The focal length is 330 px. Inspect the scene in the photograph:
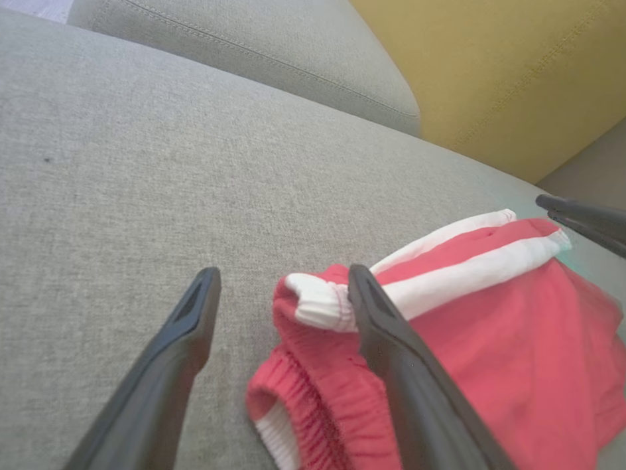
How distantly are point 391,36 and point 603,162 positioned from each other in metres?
0.474

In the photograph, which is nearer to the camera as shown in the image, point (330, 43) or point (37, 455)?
point (37, 455)

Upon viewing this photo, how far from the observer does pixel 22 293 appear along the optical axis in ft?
0.344

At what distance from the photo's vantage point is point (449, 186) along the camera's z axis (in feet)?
1.110

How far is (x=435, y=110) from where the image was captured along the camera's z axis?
597 mm

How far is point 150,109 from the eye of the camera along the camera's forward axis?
0.653ft

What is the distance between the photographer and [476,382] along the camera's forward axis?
152 mm

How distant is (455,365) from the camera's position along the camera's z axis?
15.3 cm

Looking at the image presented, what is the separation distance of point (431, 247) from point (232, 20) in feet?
1.408

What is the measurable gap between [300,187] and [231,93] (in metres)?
0.111

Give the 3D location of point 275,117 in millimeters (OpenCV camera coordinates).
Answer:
(-32, -99, 267)

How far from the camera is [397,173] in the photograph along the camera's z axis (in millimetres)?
302

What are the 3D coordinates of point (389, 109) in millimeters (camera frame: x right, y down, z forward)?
(133, -221, 577)

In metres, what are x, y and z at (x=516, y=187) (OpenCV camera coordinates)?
(0.275, -0.065, 0.461)

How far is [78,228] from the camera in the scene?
12.9 cm

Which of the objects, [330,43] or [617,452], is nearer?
[617,452]

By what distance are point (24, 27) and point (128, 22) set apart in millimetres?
208

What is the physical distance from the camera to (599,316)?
24.6 centimetres

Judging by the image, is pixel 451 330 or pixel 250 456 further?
pixel 451 330

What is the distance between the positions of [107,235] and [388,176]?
0.748ft

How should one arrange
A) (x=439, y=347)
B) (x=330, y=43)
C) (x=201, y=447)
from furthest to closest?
(x=330, y=43) → (x=439, y=347) → (x=201, y=447)

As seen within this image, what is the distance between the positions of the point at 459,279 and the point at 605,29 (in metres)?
0.531

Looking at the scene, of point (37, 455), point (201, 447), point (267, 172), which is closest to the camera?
point (37, 455)
